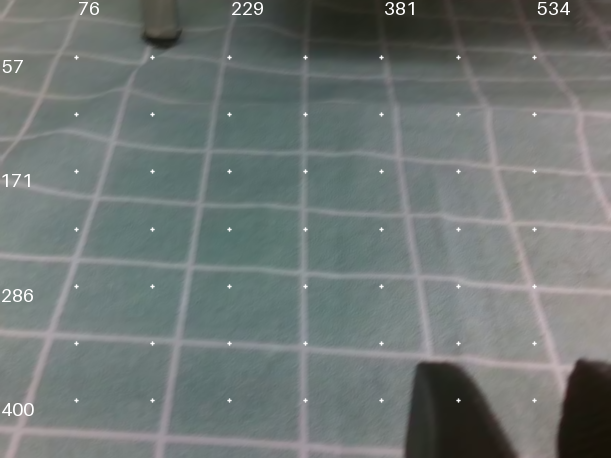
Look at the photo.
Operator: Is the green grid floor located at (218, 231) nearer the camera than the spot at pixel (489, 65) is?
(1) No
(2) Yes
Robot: (2) Yes
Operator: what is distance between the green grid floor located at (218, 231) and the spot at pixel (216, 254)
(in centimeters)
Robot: 1.4 cm
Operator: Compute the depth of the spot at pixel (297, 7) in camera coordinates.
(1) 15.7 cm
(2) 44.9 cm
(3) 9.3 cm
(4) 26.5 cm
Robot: (2) 44.9 cm
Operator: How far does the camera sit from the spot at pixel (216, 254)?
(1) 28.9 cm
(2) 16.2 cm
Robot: (1) 28.9 cm
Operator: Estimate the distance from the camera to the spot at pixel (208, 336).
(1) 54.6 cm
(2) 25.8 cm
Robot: (2) 25.8 cm
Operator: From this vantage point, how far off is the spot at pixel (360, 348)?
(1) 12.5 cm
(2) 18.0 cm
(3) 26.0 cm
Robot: (3) 26.0 cm
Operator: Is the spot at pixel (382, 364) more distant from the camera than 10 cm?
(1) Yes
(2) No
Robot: (1) Yes
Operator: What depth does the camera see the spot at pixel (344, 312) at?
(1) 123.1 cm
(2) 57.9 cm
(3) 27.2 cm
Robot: (3) 27.2 cm
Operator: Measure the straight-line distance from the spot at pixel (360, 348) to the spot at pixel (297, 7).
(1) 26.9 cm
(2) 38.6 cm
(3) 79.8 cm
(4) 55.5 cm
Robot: (1) 26.9 cm
